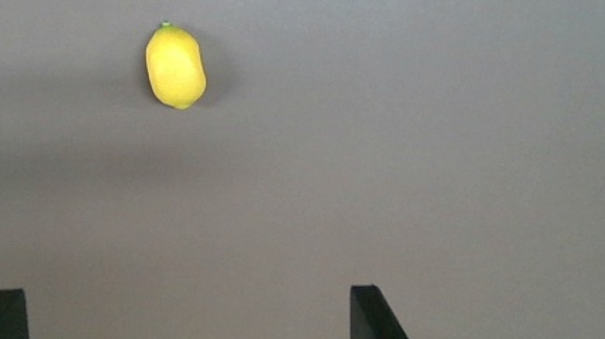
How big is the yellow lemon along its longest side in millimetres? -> Maybe 93 mm.
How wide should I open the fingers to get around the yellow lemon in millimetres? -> Around 53 mm, I'd say.
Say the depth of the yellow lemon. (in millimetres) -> 552 mm from the camera.
